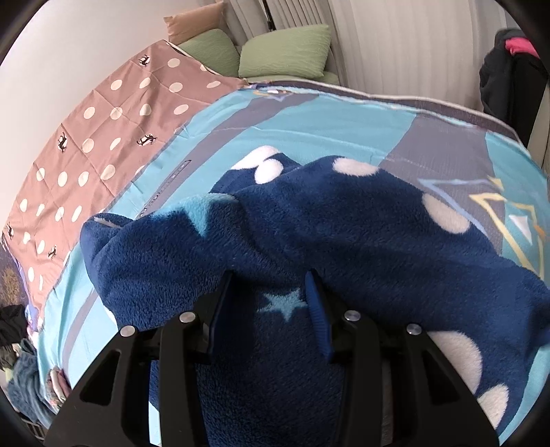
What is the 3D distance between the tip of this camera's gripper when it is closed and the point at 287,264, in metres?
0.026

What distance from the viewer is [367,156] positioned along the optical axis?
0.241 m

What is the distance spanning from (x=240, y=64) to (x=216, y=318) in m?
1.299

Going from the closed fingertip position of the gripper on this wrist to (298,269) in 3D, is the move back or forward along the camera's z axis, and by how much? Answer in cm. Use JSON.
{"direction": "back", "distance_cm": 2.3}

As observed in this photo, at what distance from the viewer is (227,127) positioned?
44.0cm

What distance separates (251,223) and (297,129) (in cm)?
26.4

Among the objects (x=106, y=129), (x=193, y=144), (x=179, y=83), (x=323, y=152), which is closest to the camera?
(x=323, y=152)

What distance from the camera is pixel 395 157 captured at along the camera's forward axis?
0.761 ft

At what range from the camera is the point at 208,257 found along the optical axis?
113mm

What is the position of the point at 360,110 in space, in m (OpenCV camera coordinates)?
(0.183, -0.242, 0.377)

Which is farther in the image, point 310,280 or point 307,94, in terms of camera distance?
point 307,94

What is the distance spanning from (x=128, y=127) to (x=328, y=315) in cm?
99.1

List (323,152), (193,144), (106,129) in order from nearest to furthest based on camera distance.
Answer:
(323,152)
(193,144)
(106,129)

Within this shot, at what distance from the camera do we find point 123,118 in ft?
2.280

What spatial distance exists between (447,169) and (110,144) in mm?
1066

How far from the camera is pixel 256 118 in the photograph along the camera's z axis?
1.381 ft

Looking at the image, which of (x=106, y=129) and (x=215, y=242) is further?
(x=106, y=129)

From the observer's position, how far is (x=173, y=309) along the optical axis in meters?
0.097

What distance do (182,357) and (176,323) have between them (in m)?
0.017

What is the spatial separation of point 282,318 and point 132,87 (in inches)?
45.97

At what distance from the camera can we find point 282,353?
0.082m

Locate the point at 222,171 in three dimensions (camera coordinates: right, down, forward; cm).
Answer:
(-7.5, -7.9, 30.1)

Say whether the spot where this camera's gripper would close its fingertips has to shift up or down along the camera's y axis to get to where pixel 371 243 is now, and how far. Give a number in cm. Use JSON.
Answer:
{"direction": "up", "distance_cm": 2.6}

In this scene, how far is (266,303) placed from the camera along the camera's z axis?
0.103 m

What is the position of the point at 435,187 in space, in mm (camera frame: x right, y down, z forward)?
(179, -40, 183)

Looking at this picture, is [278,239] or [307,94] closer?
[278,239]

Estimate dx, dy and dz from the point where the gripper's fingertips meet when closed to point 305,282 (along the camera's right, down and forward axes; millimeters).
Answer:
(16, -6, -28)
